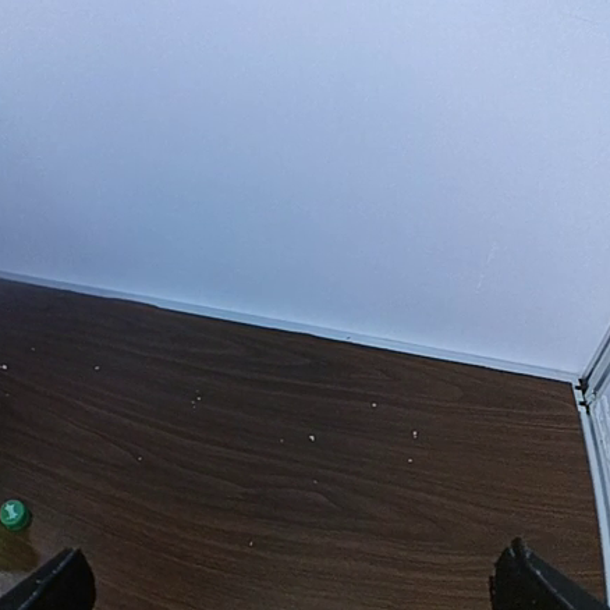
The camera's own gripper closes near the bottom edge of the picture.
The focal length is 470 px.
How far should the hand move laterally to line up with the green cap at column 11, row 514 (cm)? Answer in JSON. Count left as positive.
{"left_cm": 27.1}
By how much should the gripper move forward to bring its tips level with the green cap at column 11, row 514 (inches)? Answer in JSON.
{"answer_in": 8.6}
